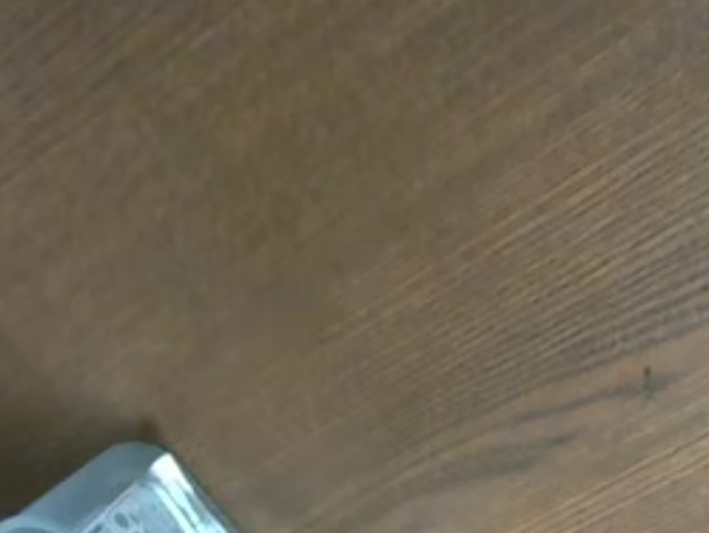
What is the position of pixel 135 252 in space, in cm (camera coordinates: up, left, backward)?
(0.5, 6.9, -31.7)

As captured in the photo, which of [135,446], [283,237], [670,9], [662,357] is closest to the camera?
[670,9]

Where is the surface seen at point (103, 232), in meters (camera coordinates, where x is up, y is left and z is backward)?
(0.011, 0.079, -0.318)

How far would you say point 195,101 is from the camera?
30.1cm

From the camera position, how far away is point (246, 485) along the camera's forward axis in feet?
1.072

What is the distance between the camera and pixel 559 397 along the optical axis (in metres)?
0.292

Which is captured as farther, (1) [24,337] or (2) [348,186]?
(1) [24,337]

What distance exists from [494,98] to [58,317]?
0.164m

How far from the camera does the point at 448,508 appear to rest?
0.310 metres

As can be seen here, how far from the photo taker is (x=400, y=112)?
11.22 inches

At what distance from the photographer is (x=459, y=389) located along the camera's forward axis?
0.300 meters

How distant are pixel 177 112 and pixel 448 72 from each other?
0.087 metres

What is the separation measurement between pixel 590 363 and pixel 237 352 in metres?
0.116

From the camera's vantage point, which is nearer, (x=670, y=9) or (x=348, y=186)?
(x=670, y=9)

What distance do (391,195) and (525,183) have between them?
0.138 feet

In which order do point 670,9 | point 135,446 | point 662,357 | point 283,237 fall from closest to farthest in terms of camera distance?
point 670,9
point 662,357
point 283,237
point 135,446

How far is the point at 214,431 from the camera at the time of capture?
0.325 metres

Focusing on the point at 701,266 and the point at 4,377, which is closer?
the point at 701,266

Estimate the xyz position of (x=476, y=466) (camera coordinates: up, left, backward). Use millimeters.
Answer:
(-66, -41, -304)

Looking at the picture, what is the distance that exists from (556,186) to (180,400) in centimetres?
14.6

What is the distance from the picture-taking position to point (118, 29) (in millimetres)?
302

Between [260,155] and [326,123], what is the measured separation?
0.077ft

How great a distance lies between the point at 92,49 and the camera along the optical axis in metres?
0.305
